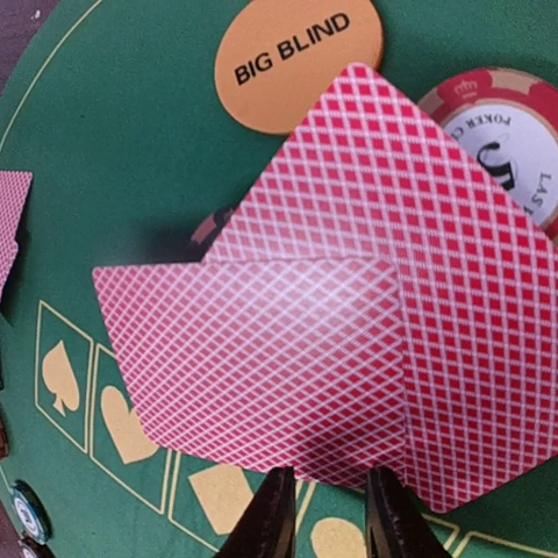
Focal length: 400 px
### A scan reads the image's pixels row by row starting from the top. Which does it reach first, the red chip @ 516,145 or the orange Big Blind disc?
the orange Big Blind disc

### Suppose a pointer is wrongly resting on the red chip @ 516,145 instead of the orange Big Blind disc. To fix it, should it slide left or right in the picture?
left

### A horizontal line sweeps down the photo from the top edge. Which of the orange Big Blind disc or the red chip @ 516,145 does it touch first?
the orange Big Blind disc

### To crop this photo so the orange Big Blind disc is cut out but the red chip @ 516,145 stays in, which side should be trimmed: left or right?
left

